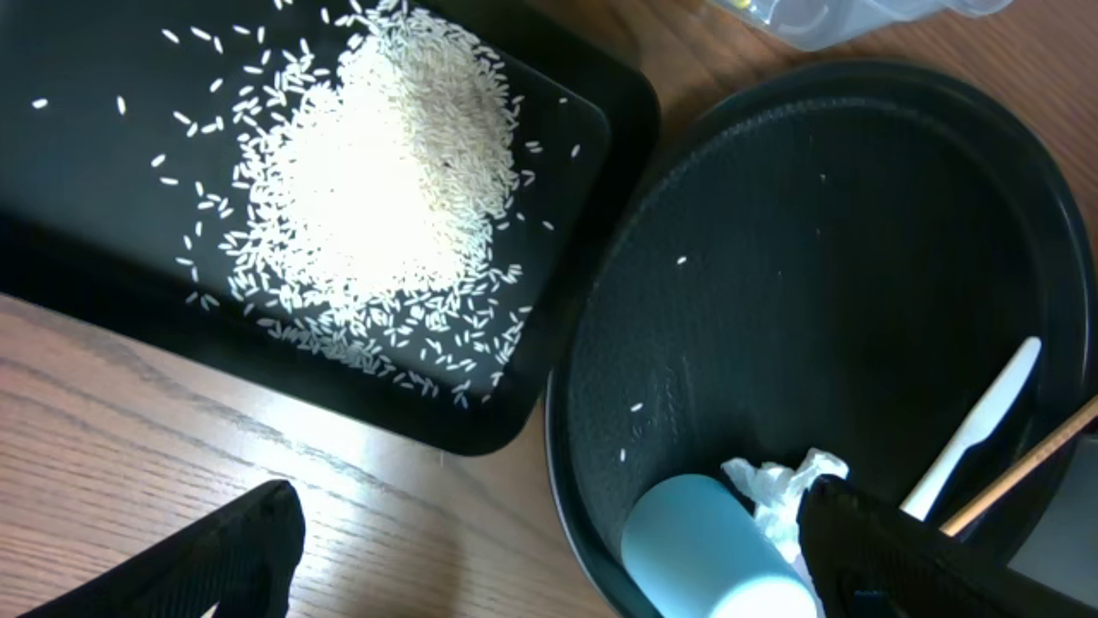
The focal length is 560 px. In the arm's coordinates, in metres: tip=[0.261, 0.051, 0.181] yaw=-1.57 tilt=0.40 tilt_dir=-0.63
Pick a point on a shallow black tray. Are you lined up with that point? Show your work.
Shallow black tray: at (96, 222)
Going straight down, the gripper lands at: (458, 327)
Offset right in the picture ~ -0.152 m
Offset up in the picture ~ 0.049 m
Picture right, in the arm's axes = (cos(yaw), sin(yaw)) = (cos(-1.57), sin(-1.57)) = (0.001, -1.000)
Picture up, in the arm's axes = (-sin(yaw), cos(yaw)) = (1.000, 0.001)
Move = offset right * picture right + offset up * picture up = -0.152 * (0.001, -1.000) + 0.049 * (1.000, 0.001) = (0.049, 0.152) m
Goal = tip + move = (0.261, 0.051) + (0.049, 0.152) = (0.310, 0.203) m
Distance to move = sqrt(0.049**2 + 0.152**2) = 0.160 m
Lined up (within 0.02 m)? 0.160 >= 0.02, so no
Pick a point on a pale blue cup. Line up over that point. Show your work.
Pale blue cup: at (707, 567)
Going straight down, the gripper lands at: (458, 327)
Offset right in the picture ~ 0.100 m
Offset up in the picture ~ -0.096 m
Picture right, in the arm's axes = (cos(yaw), sin(yaw)) = (cos(-1.57), sin(-1.57)) = (0.001, -1.000)
Picture up, in the arm's axes = (-sin(yaw), cos(yaw)) = (1.000, 0.001)
Move = offset right * picture right + offset up * picture up = 0.100 * (0.001, -1.000) + (-0.096) * (1.000, 0.001) = (-0.096, -0.100) m
Goal = tip + move = (0.261, 0.051) + (-0.096, -0.100) = (0.165, -0.049) m
Distance to move = sqrt((-0.096)**2 + (-0.100)**2) = 0.139 m
Lined up before the move (within 0.02 m)? 0.139 >= 0.02, so no
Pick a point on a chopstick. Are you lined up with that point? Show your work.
Chopstick: at (1054, 438)
Going straight down, the gripper lands at: (458, 327)
Offset right in the picture ~ 0.384 m
Offset up in the picture ~ -0.082 m
Picture right, in the arm's axes = (cos(yaw), sin(yaw)) = (cos(-1.57), sin(-1.57)) = (0.001, -1.000)
Picture up, in the arm's axes = (-sin(yaw), cos(yaw)) = (1.000, 0.001)
Move = offset right * picture right + offset up * picture up = 0.384 * (0.001, -1.000) + (-0.082) * (1.000, 0.001) = (-0.082, -0.384) m
Goal = tip + move = (0.261, 0.051) + (-0.082, -0.384) = (0.179, -0.333) m
Distance to move = sqrt((-0.082)**2 + (-0.384)**2) = 0.393 m
Lined up (within 0.02 m)? 0.393 >= 0.02, so no
